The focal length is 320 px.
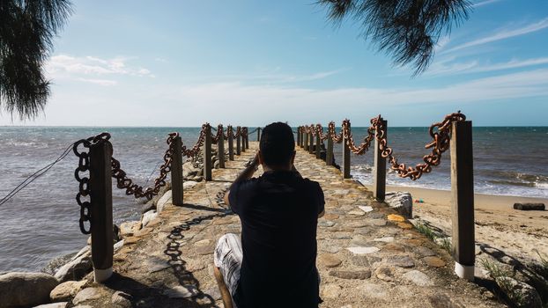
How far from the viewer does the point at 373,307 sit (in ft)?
8.62

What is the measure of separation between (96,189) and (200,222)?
7.12 feet

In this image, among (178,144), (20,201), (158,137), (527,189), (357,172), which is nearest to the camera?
(178,144)

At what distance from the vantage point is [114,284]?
304 cm

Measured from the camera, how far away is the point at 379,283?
303cm

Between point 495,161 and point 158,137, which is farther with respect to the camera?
point 158,137

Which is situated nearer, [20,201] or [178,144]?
[178,144]

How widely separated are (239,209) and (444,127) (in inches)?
92.7

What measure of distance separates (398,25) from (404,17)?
0.39ft

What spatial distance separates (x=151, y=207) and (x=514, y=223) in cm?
1167

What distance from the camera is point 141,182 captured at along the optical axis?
14961 mm

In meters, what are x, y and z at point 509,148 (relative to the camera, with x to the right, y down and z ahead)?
(27.88, -0.68, 38.41)

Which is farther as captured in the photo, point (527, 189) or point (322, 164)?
point (527, 189)

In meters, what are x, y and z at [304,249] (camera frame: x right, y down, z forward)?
(0.16, 0.51, 1.74)

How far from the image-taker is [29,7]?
10.8ft

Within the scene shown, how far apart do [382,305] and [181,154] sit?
438 cm

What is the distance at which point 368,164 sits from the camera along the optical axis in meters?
26.3

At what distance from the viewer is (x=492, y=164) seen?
2528 cm

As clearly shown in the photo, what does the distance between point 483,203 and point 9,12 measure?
15864 mm

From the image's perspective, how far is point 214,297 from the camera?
2807 mm

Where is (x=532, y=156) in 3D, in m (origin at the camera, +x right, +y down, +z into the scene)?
(23.97, 0.20, 30.09)

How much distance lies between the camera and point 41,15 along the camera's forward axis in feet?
11.2

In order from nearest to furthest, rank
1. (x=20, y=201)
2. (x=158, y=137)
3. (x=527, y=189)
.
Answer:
(x=20, y=201)
(x=527, y=189)
(x=158, y=137)
